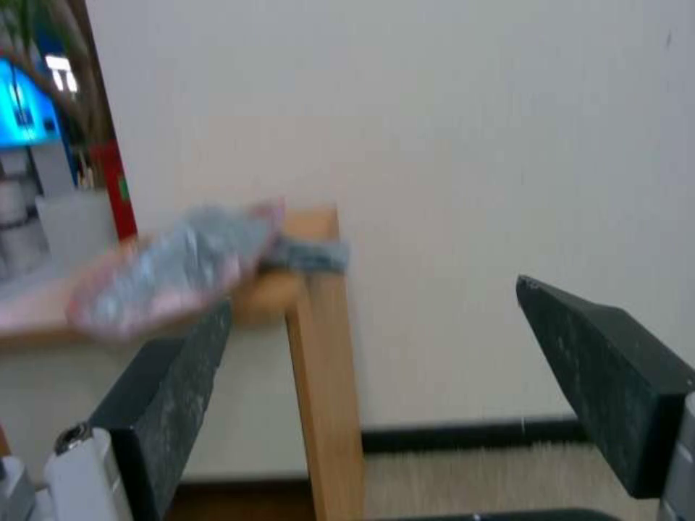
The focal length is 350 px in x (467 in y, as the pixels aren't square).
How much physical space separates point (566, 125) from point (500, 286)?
9.91 inches

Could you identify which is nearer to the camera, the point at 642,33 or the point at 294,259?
the point at 294,259

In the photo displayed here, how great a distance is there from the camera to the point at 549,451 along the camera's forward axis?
0.768m

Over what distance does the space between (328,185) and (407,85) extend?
0.200 meters

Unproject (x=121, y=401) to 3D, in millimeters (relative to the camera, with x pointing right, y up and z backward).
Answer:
(-51, -24, -78)

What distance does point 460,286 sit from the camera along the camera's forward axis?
71.8cm

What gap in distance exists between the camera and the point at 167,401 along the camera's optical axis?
84 mm

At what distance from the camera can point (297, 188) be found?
0.691 m

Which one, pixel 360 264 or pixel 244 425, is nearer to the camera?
pixel 244 425

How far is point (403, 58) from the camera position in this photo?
2.046 feet

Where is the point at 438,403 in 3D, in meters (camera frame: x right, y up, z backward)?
(0.203, -0.240, -0.791)

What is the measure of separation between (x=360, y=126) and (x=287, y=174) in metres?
0.156

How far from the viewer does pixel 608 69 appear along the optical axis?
604 mm

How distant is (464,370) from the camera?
0.765 metres

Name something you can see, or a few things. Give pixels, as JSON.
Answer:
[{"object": "garbage bag", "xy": [171, 268]}]

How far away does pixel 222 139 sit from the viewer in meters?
0.679

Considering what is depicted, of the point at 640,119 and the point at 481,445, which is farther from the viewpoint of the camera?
the point at 481,445

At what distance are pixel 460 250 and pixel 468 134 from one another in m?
0.169
